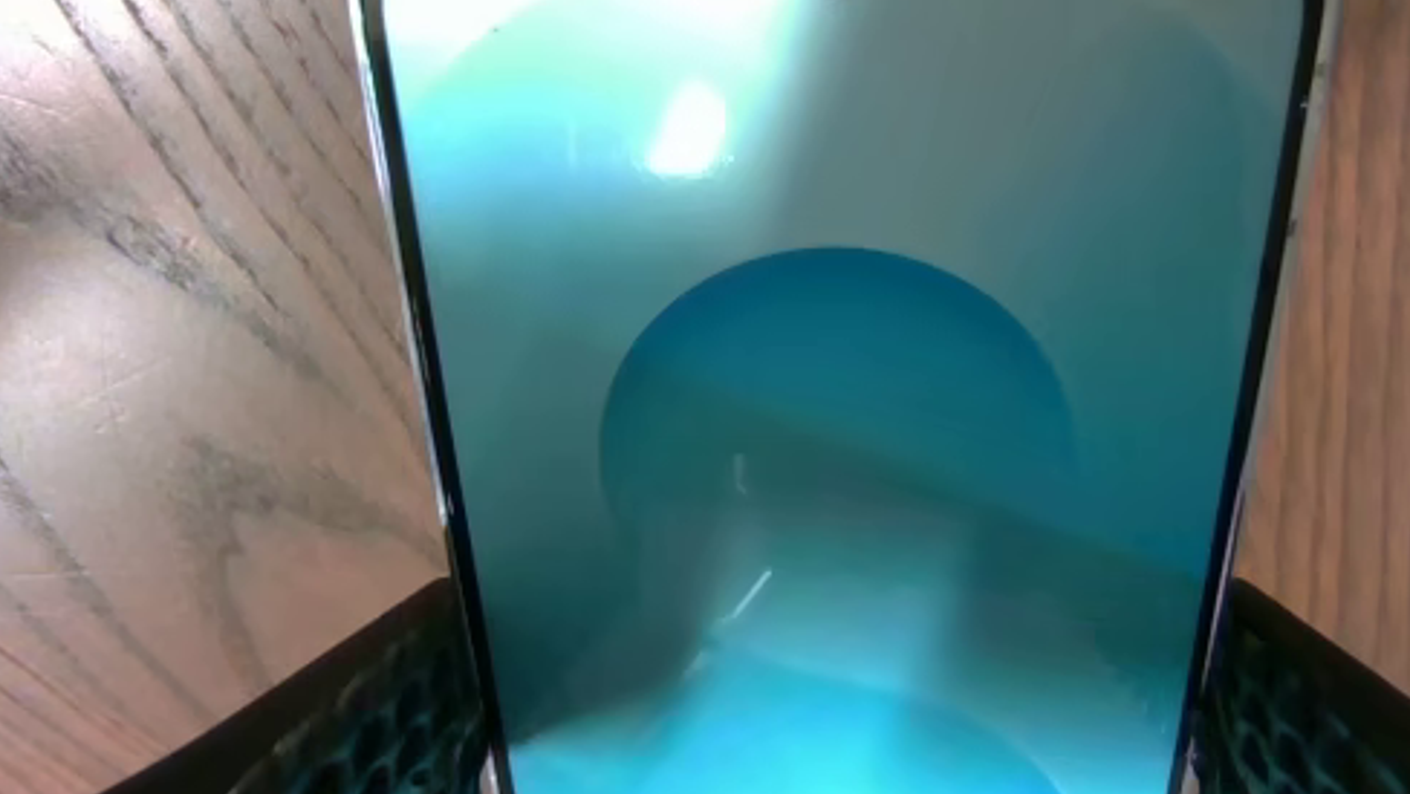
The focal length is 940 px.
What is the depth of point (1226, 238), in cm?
7.4
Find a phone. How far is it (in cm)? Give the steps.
Position in the image: (848, 145)
Edges: (414, 353), (1264, 353)
Apparent size = 1264 - 414 = 850 px
Physical size: about 7.1 cm
Distance from the camera = focal length * physical size / apparent size = 940 * 7.1 / 850 = 7.9 cm
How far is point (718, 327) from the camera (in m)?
0.079
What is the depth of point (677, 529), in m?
0.085
